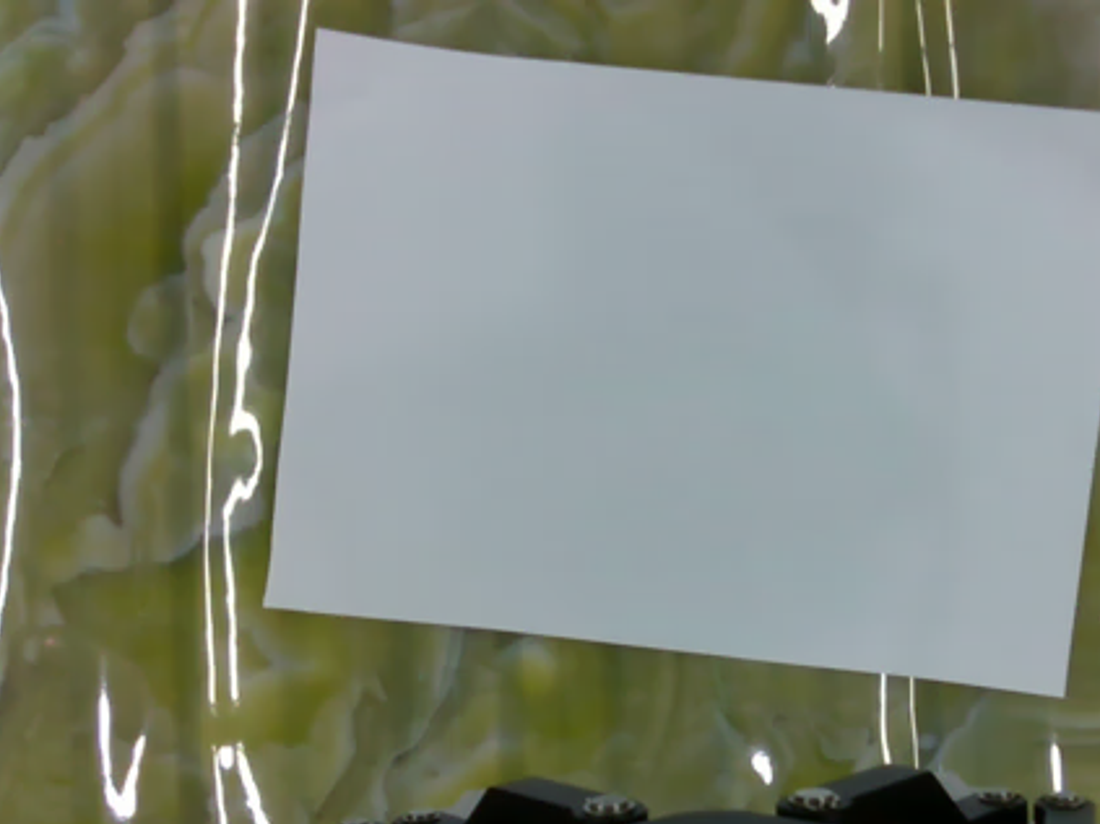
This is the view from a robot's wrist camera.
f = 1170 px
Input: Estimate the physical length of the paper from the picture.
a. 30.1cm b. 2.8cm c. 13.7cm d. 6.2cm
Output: a.
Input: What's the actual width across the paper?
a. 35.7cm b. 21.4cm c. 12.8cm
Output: b.
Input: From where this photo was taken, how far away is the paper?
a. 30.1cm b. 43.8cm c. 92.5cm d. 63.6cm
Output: b.
